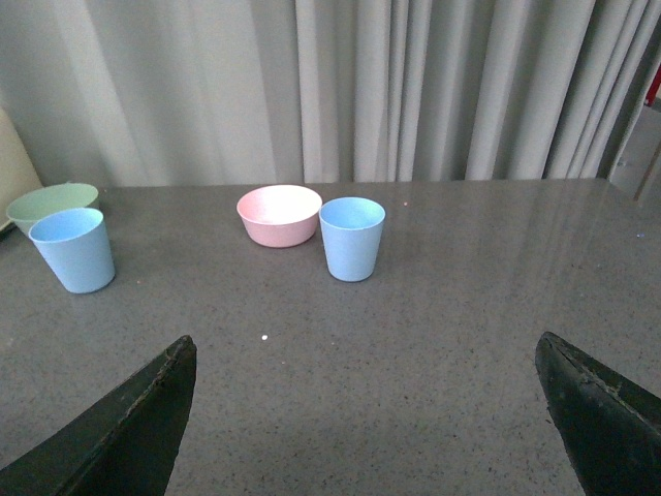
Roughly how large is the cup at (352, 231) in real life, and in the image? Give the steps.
Physical size ≈ 10.3 cm
Edges: (352, 197), (352, 281)
Size in the image = 281 − 197 = 84 px
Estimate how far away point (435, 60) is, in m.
0.63
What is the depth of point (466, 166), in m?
0.76
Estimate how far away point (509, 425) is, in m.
0.34
